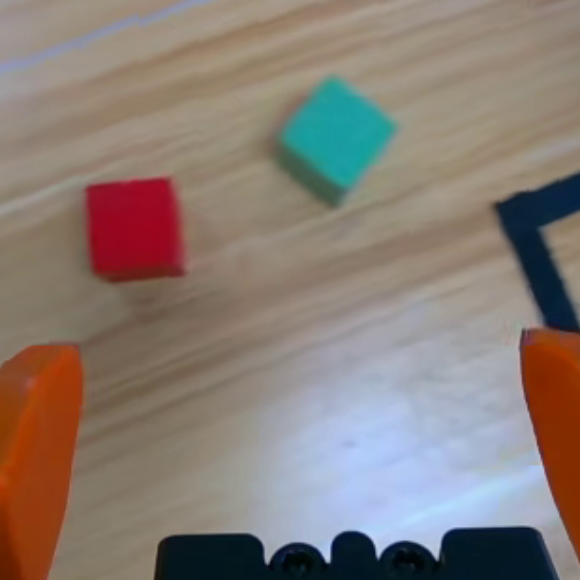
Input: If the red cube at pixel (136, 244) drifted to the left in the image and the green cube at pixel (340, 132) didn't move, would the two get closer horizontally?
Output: no
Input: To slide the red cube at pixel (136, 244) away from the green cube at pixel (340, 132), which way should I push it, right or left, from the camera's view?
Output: left
